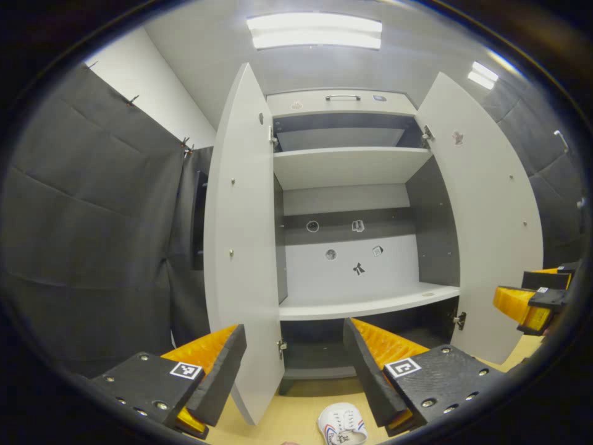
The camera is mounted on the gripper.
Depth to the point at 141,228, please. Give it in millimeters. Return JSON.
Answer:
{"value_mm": 744}
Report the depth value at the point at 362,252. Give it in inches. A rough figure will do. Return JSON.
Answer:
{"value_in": 26}
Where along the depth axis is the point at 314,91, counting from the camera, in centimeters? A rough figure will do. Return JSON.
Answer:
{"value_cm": 56}
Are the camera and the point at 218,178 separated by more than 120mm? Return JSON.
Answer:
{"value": true}
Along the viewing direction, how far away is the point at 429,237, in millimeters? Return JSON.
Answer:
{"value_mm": 543}
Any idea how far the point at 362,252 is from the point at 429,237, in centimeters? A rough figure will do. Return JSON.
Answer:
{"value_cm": 24}
